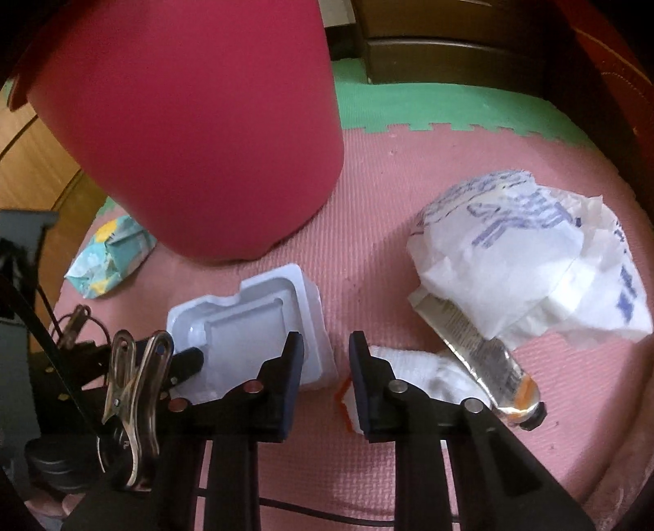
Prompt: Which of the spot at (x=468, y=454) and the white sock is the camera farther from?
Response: The white sock.

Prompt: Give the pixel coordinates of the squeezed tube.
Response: (x=478, y=355)

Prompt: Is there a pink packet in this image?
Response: No.

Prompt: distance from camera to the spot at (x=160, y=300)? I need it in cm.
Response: About 21.2 cm.

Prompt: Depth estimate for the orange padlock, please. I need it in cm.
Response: Not in this picture.

